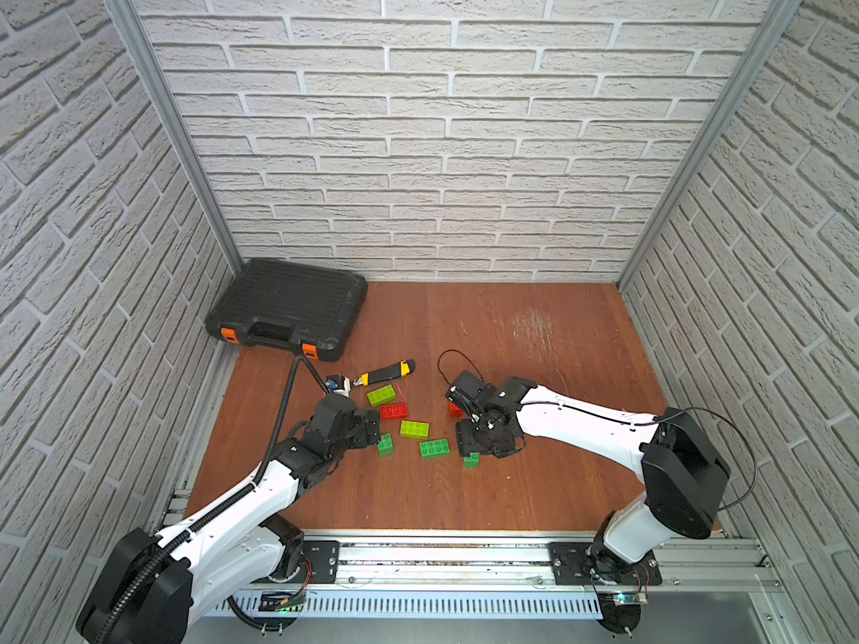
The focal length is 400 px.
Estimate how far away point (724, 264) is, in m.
0.865
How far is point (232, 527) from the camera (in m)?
0.484
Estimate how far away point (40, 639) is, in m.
0.595
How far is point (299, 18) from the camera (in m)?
0.742
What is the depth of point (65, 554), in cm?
63.5
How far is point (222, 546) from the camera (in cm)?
47.7
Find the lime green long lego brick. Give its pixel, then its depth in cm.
(381, 396), 96.9 cm
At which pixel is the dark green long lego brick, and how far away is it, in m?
(433, 449), 0.886 m
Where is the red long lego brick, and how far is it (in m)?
(387, 411), 0.940 m
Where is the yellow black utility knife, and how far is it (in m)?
(403, 368), 1.023 m
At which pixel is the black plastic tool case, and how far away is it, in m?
(314, 311), 1.057 m
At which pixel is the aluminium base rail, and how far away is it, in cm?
(375, 578), 74.4 cm
